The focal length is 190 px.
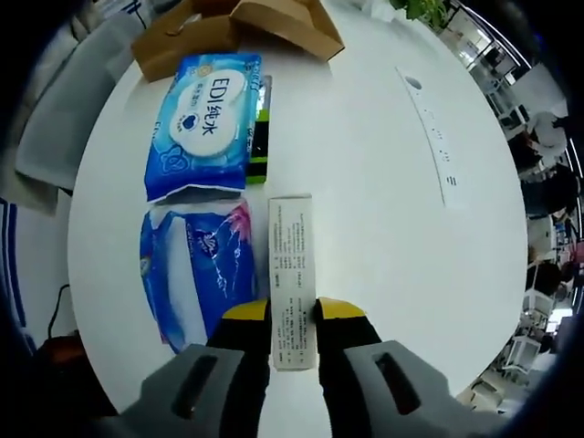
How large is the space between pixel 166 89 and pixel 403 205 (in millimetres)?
360

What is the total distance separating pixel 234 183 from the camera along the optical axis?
0.479 feet

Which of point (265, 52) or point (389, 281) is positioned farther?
point (265, 52)

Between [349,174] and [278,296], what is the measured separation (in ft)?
0.47

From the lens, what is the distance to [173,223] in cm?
11.4

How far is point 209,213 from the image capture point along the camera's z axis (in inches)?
4.95

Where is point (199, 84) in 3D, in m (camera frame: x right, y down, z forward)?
(-0.101, -0.143, 0.154)

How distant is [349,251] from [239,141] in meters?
0.14

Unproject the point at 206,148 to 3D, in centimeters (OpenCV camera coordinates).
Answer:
(-7.5, -5.9, 14.8)

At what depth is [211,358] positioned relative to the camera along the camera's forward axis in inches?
1.95

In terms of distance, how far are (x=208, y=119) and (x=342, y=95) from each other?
176 mm

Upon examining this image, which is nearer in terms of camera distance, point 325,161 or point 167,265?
point 167,265

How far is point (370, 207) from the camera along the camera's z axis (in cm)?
19.0

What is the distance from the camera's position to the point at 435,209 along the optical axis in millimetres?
203

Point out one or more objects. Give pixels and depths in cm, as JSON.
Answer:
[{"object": "blue tissue pack", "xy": [196, 265], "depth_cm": 11.0}, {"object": "blue wet-wipe pack", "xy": [205, 123], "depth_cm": 15.0}, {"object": "slim white printed carton", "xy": [292, 265], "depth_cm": 11.7}]

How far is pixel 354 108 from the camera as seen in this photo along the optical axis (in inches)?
8.44

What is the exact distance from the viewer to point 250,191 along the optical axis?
17.9 cm

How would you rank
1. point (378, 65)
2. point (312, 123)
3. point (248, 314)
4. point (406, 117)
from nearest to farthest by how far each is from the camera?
1. point (248, 314)
2. point (312, 123)
3. point (406, 117)
4. point (378, 65)
